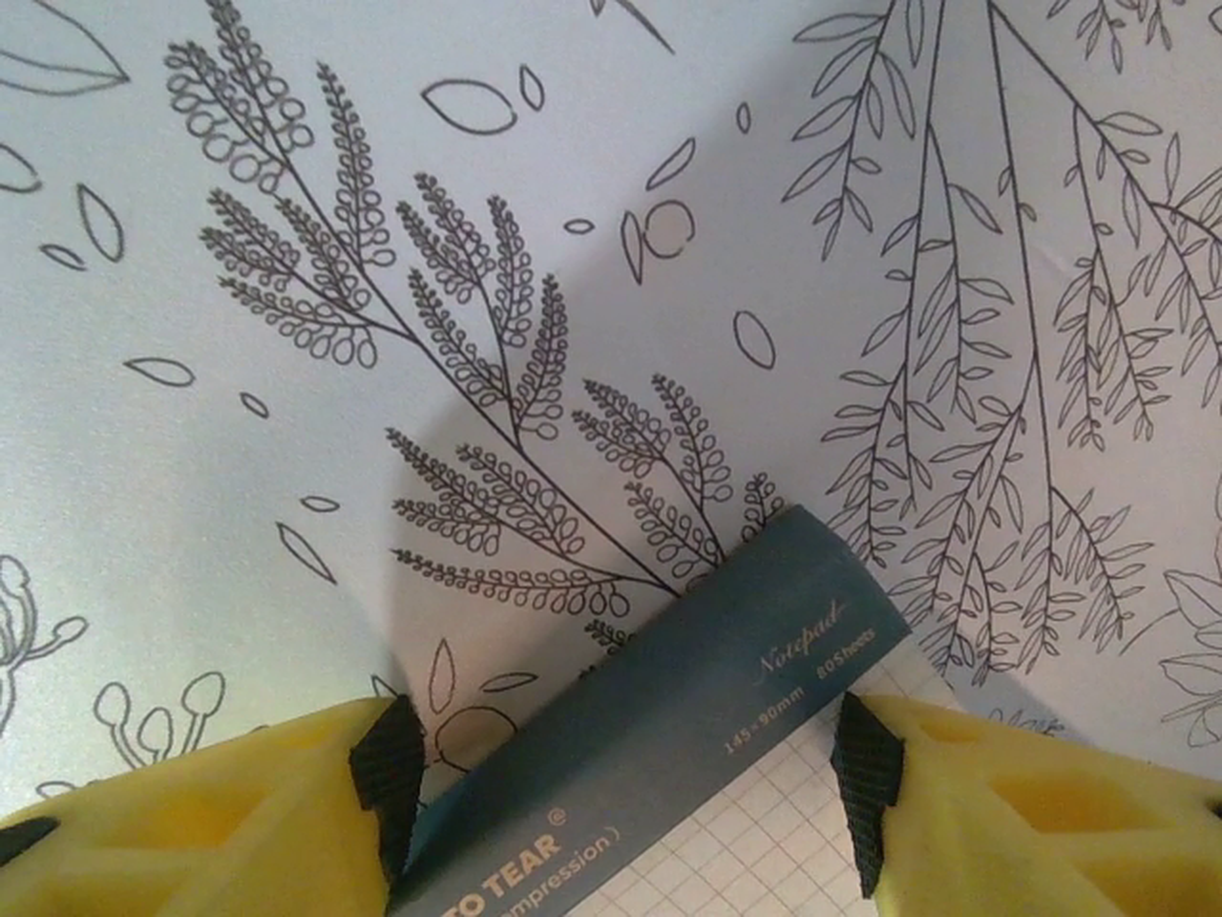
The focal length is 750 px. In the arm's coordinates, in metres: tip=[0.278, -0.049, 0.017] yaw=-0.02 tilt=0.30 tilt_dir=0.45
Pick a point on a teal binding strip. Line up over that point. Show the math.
Teal binding strip: pixel (669, 698)
Where the gripper would land: (631, 732)
Offset right in the image ≈ 0.004 m
Offset up in the image ≈ 0.008 m
Image right, in the arm's axes = (cos(yaw), sin(yaw)) = (cos(-0.02), sin(-0.02)) = (1.000, -0.020)
Image up, in the arm's axes = (-sin(yaw), cos(yaw)) = (0.020, 1.000)
Move = offset right × image right + offset up × image up = 0.004 × (1.000, -0.020) + 0.008 × (0.020, 1.000) = (0.004, 0.008) m
New position = tip + move = (0.278, -0.049) + (0.004, 0.008) = (0.282, -0.041) m
Distance to move = √(0.004² + 0.008²) = 0.009 m
Lined up already (within 0.02 m)? 0.009 < 0.02, so yes
